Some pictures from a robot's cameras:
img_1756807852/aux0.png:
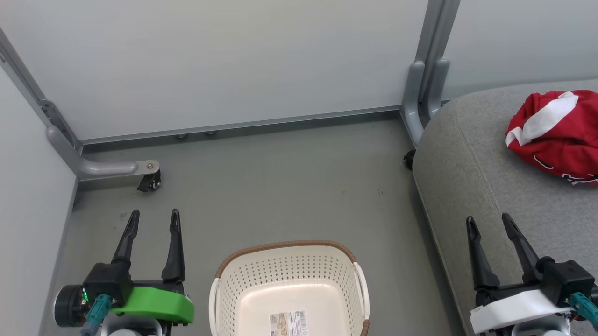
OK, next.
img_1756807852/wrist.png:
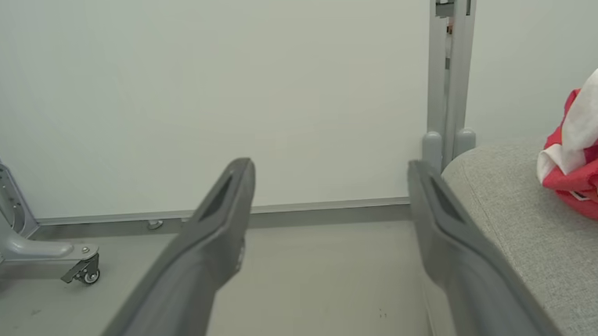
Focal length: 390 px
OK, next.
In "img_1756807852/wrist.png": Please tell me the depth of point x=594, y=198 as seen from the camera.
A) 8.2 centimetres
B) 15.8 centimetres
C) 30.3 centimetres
C

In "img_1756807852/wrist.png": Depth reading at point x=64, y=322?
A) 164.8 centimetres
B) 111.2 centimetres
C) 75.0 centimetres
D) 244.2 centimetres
C

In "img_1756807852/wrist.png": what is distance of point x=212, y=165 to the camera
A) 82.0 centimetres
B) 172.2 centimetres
A

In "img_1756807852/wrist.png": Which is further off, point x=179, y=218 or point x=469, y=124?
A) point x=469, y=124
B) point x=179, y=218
B

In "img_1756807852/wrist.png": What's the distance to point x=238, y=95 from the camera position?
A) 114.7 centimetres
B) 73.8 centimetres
B

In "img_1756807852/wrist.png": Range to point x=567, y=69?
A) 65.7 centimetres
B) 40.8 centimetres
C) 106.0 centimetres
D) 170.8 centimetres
A

